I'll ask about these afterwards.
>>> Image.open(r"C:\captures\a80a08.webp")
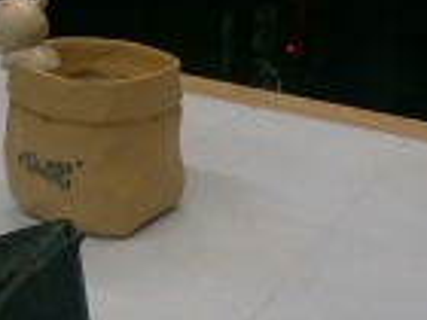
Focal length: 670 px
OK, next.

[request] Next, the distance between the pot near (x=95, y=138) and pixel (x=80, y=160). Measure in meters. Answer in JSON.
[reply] {"estimate_m": 0.013}
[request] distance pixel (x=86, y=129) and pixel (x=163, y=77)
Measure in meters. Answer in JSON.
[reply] {"estimate_m": 0.040}
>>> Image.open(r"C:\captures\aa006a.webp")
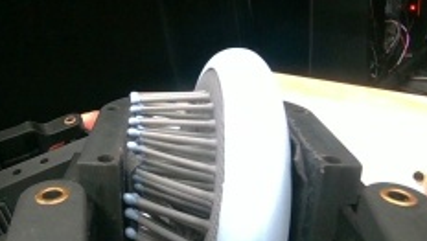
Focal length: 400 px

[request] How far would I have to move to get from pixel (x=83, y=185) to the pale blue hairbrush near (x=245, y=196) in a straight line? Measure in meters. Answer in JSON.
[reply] {"estimate_m": 0.031}
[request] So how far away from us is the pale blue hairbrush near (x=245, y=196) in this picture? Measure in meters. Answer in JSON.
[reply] {"estimate_m": 0.077}
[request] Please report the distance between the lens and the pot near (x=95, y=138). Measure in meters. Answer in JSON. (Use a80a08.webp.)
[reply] {"estimate_m": 0.306}
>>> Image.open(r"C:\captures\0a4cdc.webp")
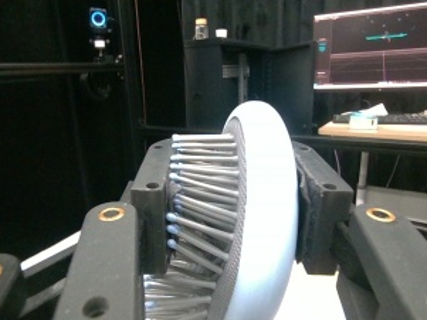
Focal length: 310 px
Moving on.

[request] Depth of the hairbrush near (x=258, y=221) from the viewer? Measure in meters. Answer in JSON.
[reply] {"estimate_m": 0.076}
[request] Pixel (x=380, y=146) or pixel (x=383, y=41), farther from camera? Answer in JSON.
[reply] {"estimate": "pixel (x=383, y=41)"}
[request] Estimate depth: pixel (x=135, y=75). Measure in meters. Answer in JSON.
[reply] {"estimate_m": 1.481}
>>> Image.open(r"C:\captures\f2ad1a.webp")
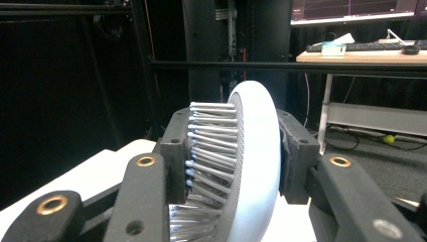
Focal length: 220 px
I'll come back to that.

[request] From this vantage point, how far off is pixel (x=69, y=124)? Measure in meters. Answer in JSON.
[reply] {"estimate_m": 1.124}
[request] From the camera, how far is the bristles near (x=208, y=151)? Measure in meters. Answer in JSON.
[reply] {"estimate_m": 0.090}
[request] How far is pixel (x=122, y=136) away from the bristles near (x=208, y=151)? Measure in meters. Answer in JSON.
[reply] {"estimate_m": 1.472}
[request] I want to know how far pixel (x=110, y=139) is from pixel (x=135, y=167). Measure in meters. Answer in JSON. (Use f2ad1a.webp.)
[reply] {"estimate_m": 1.432}
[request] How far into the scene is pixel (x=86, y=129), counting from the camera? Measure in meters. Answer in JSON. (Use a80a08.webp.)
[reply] {"estimate_m": 0.305}
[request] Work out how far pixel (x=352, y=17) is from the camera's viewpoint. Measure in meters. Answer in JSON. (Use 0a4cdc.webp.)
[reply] {"estimate_m": 1.382}
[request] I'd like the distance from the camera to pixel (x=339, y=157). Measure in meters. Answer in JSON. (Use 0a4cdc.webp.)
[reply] {"estimate_m": 1.665}
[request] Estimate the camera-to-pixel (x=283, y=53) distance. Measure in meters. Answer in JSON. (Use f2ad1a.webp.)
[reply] {"estimate_m": 1.390}
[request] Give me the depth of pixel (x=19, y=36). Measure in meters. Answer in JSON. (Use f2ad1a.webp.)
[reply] {"estimate_m": 0.885}
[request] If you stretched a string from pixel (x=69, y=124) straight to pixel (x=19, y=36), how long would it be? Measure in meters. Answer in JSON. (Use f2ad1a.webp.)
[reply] {"estimate_m": 0.435}
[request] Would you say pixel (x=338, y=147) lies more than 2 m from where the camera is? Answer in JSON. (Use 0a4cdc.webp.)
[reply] {"estimate": false}
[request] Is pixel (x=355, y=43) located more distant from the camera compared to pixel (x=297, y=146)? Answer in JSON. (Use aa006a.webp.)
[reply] {"estimate": true}
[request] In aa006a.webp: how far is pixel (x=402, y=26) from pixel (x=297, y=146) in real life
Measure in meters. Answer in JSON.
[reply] {"estimate_m": 1.942}
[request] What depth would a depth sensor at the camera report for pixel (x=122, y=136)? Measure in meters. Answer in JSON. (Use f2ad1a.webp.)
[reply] {"estimate_m": 1.434}
